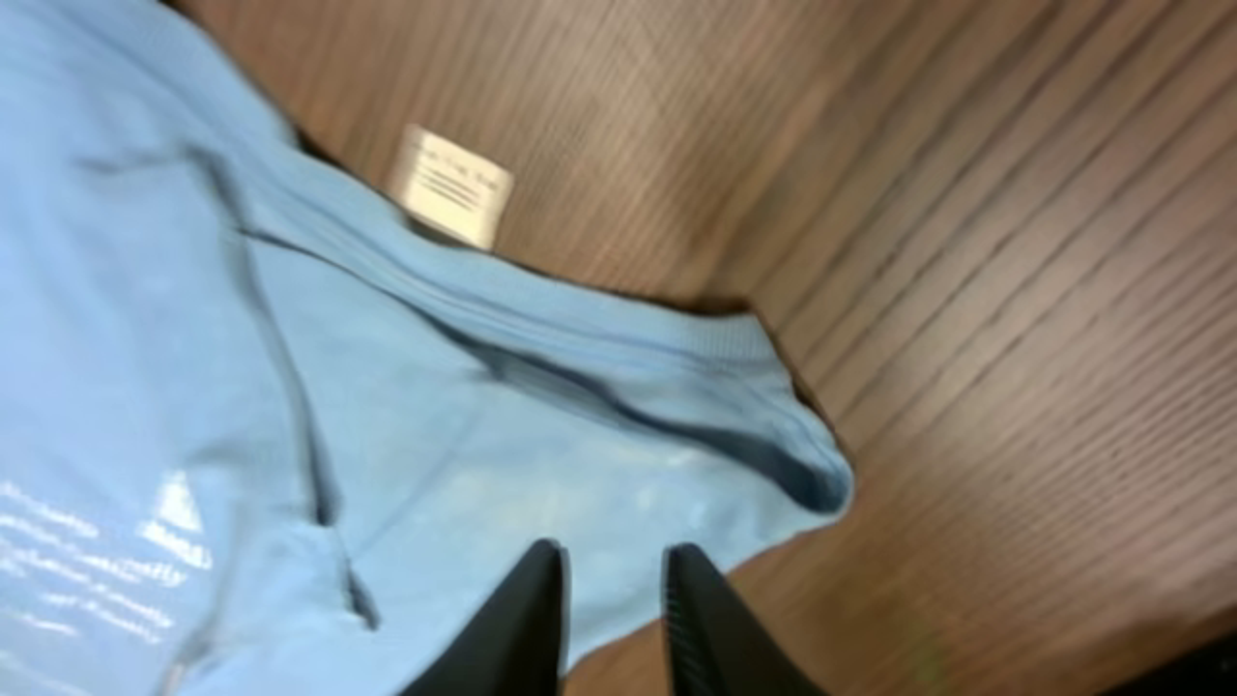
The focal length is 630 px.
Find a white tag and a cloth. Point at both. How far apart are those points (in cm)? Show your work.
White tag: at (453, 186), depth ~ 16.4 cm
Cloth: at (323, 406), depth ~ 20.7 cm
Offset in the image plane ~ 8.2 cm
Depth offset = 20.7 - 16.4 = 4.3 cm
Total distance = sqrt(offset in the image plane**2 + depth offset**2) = sqrt(8.2**2 + 4.3**2) = 9.3 cm
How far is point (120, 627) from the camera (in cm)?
29.9
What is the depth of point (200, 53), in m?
0.159
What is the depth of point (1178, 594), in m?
0.184
